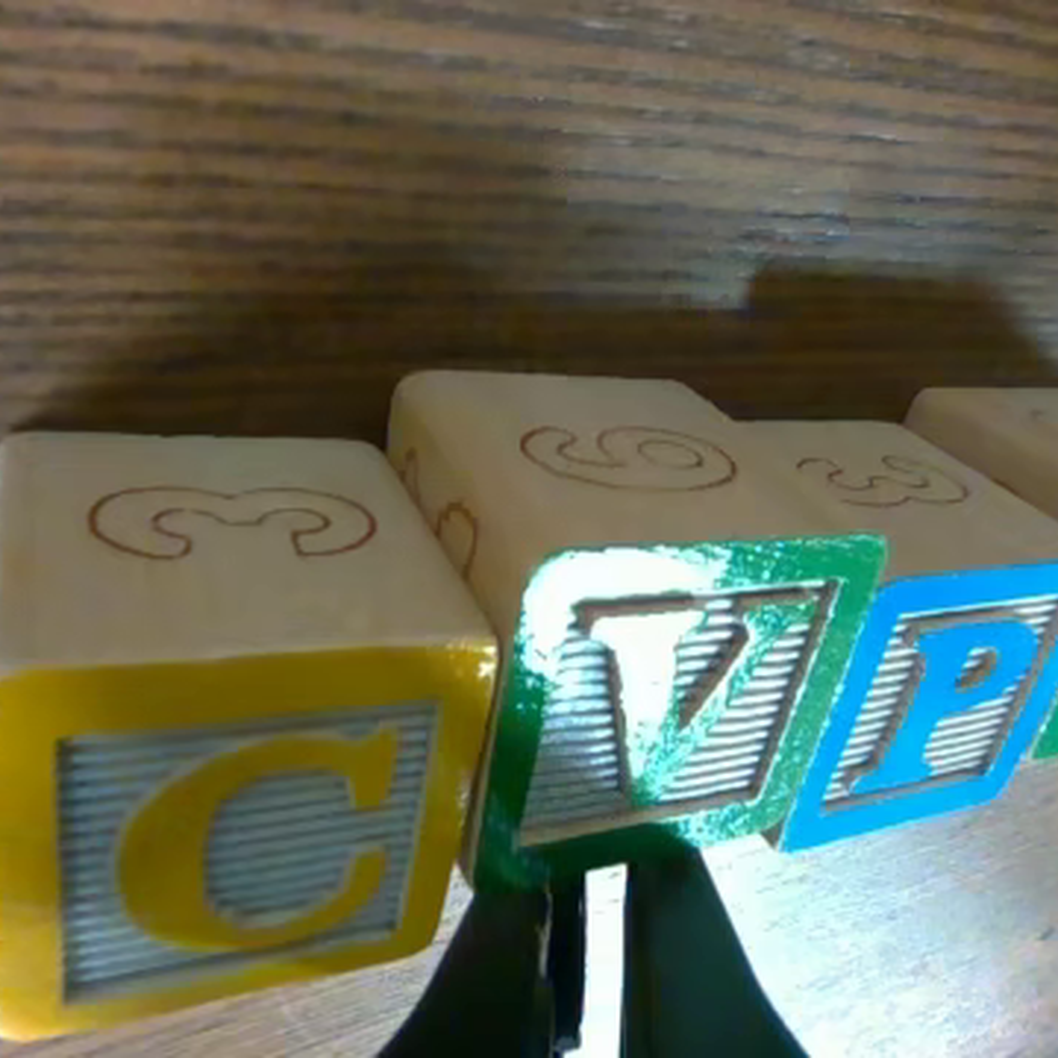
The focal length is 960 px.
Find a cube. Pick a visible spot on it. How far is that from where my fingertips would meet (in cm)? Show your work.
Where the fingertips would meet: at (560, 868), depth ≈ 9.5 cm
Cube: at (230, 659), depth ≈ 5.4 cm
Forward = object depth − fingertip depth = 5.4 − 9.5 = -4.1 cm
Right of the fingertips ≈ -1.8 cm
Down from the fingertips ≈ -2.6 cm
Total distance = √(forward² + right² + down²) = √((-4.1)² + (-1.8)² + (-2.6)²) = 5.2 cm
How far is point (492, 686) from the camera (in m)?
0.063
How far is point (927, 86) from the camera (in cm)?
8.9
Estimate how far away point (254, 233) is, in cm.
7.1
